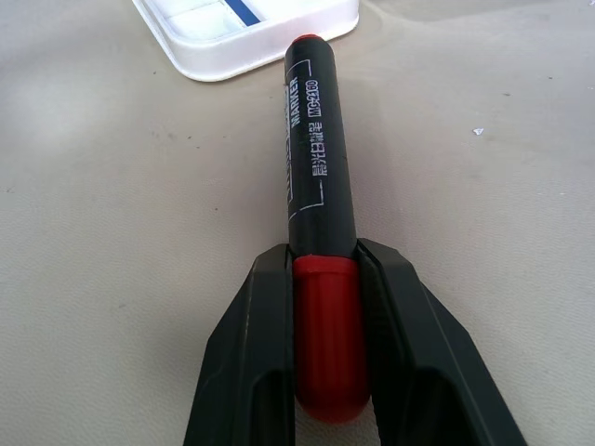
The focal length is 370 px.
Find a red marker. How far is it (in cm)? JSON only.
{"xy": [331, 376], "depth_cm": 7.0}
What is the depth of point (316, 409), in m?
0.071
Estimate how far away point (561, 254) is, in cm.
10.0
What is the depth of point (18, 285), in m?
0.108
